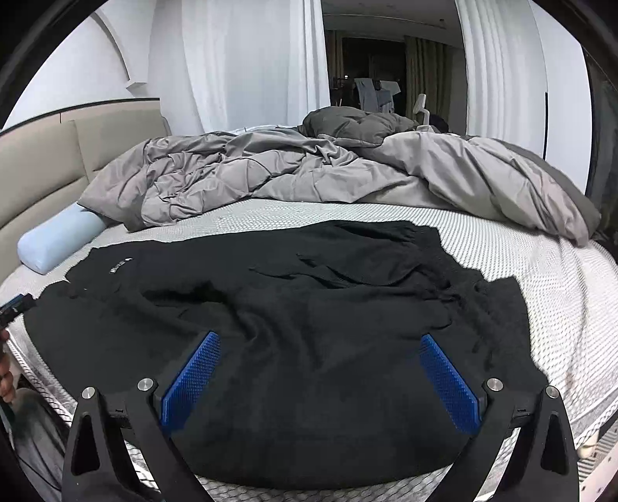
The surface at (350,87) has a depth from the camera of 109 in.
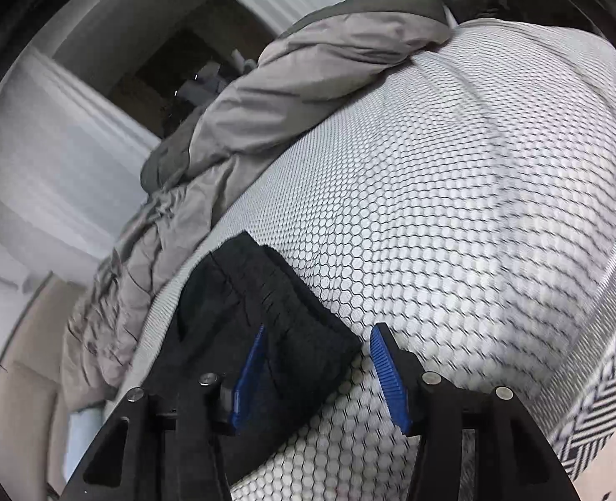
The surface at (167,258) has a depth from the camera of 24 in.
